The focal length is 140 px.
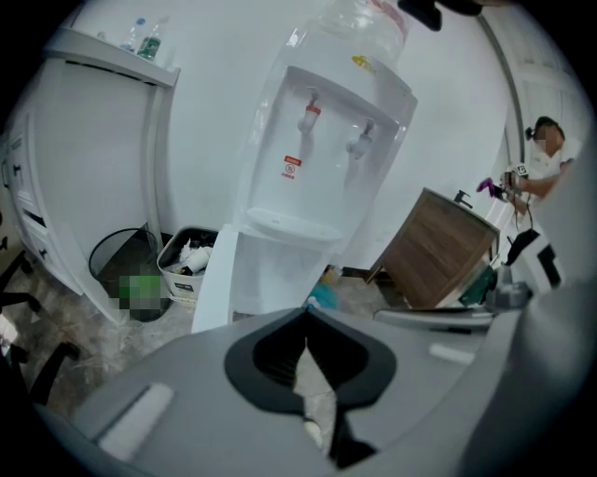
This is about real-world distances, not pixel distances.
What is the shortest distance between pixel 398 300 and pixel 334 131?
1.186 metres

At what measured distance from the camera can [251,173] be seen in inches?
9.38

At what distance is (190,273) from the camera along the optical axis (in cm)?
39.1

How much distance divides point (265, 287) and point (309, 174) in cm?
35.6

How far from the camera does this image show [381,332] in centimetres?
6.2

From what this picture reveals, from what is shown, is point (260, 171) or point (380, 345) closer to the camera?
point (380, 345)

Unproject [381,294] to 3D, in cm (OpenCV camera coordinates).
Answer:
(57.6, 40.3, 88.5)

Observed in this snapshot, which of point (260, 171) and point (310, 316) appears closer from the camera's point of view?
point (310, 316)

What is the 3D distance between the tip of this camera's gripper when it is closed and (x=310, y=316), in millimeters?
16

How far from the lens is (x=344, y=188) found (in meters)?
0.303

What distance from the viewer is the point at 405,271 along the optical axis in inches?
26.51

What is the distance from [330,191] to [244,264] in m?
0.284

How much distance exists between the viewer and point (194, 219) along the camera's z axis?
1.669ft

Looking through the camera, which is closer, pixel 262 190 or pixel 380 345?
pixel 380 345

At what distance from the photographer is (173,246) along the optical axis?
40.5 centimetres

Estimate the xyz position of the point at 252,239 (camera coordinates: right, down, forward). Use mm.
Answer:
(-113, 3, 322)

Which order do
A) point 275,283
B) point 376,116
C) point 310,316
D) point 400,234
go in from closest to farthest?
point 310,316
point 376,116
point 275,283
point 400,234

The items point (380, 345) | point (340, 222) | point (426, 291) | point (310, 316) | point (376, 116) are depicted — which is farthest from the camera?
point (426, 291)

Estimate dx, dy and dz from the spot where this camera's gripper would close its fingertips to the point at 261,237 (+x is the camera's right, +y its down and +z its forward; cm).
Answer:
(-9.3, -5.7, 19.5)

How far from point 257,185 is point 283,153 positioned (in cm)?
8.1

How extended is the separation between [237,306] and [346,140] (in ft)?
1.961

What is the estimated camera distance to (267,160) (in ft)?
0.805

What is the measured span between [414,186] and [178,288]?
1.096 meters

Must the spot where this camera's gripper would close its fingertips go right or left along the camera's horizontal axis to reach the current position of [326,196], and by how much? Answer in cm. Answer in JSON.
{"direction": "right", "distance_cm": 5.3}

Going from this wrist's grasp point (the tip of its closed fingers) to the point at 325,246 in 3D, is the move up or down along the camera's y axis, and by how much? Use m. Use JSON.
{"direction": "up", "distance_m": 0.034}

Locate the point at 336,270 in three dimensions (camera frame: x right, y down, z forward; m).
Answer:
(0.191, 0.171, 0.724)

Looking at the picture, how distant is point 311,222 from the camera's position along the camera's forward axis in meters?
0.337
